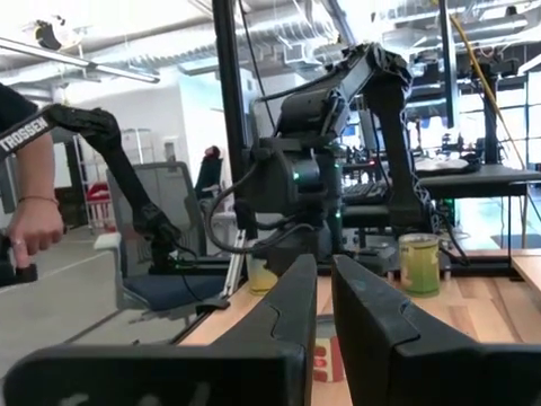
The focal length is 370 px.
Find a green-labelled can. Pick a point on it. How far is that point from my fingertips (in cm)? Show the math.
Where the fingertips would meet: at (327, 268), depth ≈ 10.9 cm
Green-labelled can: at (419, 268), depth ≈ 62.9 cm
Ahead = object depth − fingertip depth = 62.9 − 10.9 = 52.0 cm
Right of the fingertips ≈ 21.0 cm
Down from the fingertips ≈ 8.9 cm
Straight-line distance = √(ahead² + right² + down²) = √(52.0² + 21.0² + 8.9²) = 56.8 cm
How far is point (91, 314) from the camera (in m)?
2.71
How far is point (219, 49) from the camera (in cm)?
76.1
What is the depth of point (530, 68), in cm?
436.5
